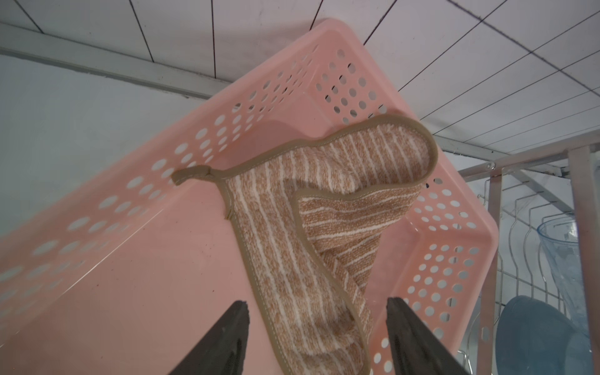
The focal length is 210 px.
> For alignment with the square dishcloth seen at (292, 260), would you move the gripper left or right? Use a full sentence.
In this image, the square dishcloth seen at (292, 260) sits on the gripper's left.
> would 2 centimetres of forward travel leave the gripper short of the pink plastic basket seen at (130, 275)
(yes/no)
Yes.
> Forward distance along the tool axis, fingertips to the square dishcloth seen at (292, 260)? A rough figure will do. Use a full sentence.
The axial distance from the jaws to the square dishcloth seen at (292, 260) is 9 centimetres.
